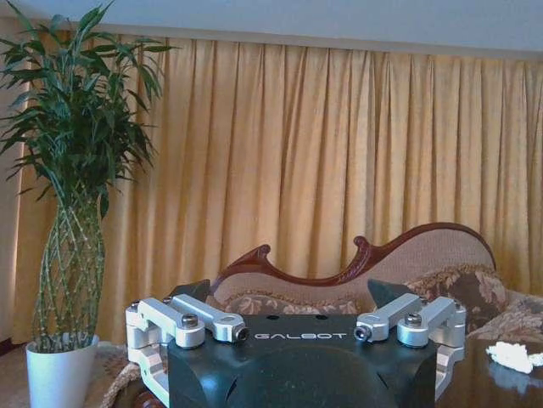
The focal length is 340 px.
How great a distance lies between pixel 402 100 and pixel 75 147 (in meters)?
2.23

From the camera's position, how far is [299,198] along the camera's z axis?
2509 mm

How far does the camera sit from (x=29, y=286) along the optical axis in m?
2.43

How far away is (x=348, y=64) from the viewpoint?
8.282ft

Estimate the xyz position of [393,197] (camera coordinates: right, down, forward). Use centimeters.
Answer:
(90.9, -8.3, 251.9)

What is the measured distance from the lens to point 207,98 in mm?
2494

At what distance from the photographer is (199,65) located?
2497 millimetres

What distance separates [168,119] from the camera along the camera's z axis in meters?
2.48

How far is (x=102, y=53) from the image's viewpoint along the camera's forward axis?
84.04 inches

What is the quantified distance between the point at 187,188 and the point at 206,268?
60.7cm

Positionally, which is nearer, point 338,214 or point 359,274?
point 359,274

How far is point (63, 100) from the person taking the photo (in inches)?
64.39

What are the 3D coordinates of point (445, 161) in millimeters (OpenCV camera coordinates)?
(1324, -357, 2545)

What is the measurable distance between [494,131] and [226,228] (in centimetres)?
218.4

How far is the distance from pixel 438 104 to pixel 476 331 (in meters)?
1.75

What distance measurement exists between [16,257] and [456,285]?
289.8cm

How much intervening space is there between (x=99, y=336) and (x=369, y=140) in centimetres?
245.1

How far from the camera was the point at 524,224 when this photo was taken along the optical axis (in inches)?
98.27

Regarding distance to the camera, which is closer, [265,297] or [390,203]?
[265,297]

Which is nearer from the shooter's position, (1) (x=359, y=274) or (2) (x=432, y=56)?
(1) (x=359, y=274)

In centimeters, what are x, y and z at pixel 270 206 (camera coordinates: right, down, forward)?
(-2.0, -1.8, 246.4)
